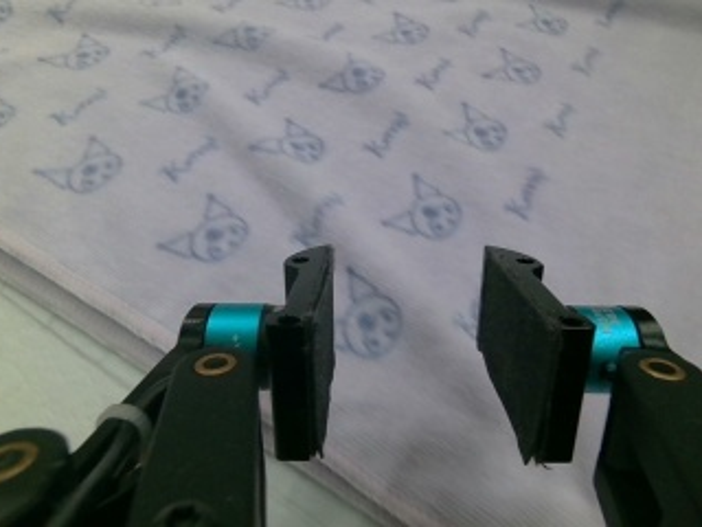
**Question:** Is the distance from the camera to the spot at pixel (448, 308) smaller than the distance from the camera to the spot at pixel (183, 71)? Yes or no?
**Answer:** yes

**Question:** Is the distance from the camera to the spot at pixel (435, 42) smaller than the distance from the camera to the spot at pixel (14, 233)? Yes or no?
**Answer:** no

**Question:** Is the distance from the camera to the spot at pixel (259, 264) smaller than the distance from the camera to the spot at pixel (121, 163)? Yes or no?
**Answer:** yes

**Question:** What's the distance from my viewpoint to the spot at pixel (400, 343)? Use centimeters. Use a full sentence.
**Answer:** The range from the camera to the spot at pixel (400, 343) is 15.3 centimetres.

**Question:** how far between the spot at pixel (448, 308) and the spot at pixel (400, 343)
Use centimeters. Use a full sentence.
**Answer:** The spot at pixel (400, 343) lies at a distance from the spot at pixel (448, 308) of about 2.2 centimetres.

**Question:** Kindly provide the distance between the spot at pixel (14, 233) and the spot at pixel (121, 163). Use centimeters. Use a full sentence.
**Answer:** The segment joining the spot at pixel (14, 233) and the spot at pixel (121, 163) has a length of 4.7 centimetres.

**Question:** So how far is the spot at pixel (183, 71) from the spot at pixel (435, 42)? Use centimeters. Use a full sentence.
**Answer:** The 3D distance between the spot at pixel (183, 71) and the spot at pixel (435, 42) comes to 13.1 centimetres.

